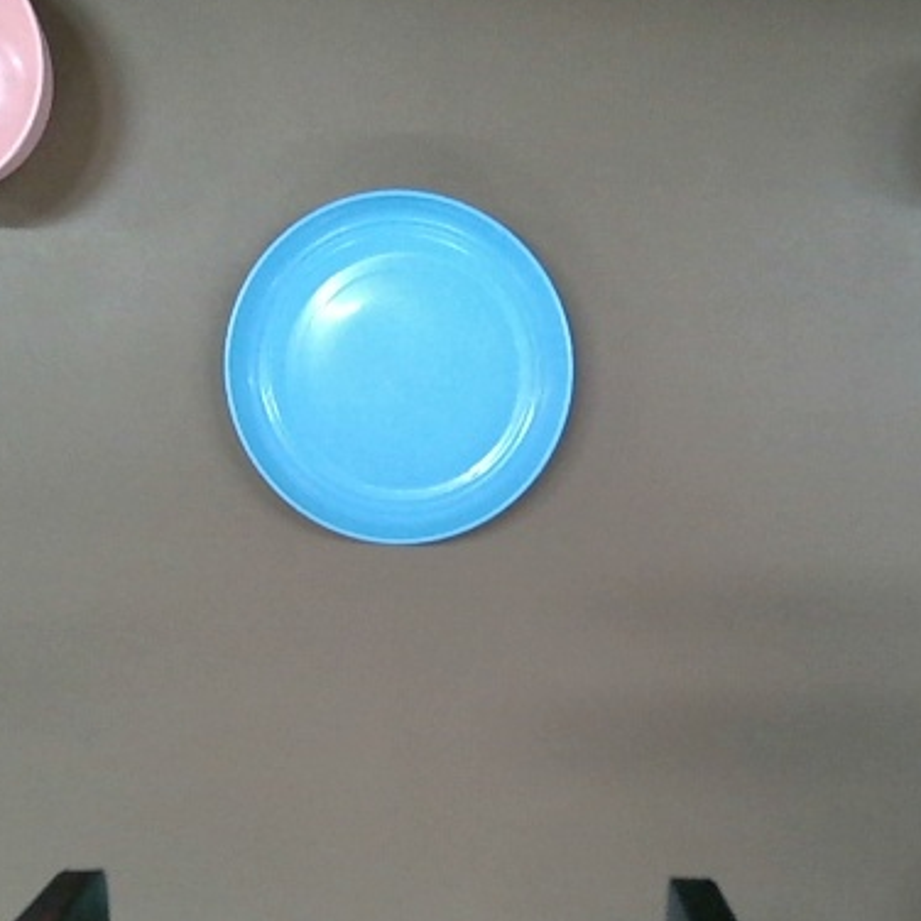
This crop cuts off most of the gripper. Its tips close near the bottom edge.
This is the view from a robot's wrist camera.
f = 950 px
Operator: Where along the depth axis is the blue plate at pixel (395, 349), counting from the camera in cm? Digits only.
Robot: 56.0
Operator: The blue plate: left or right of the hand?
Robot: left
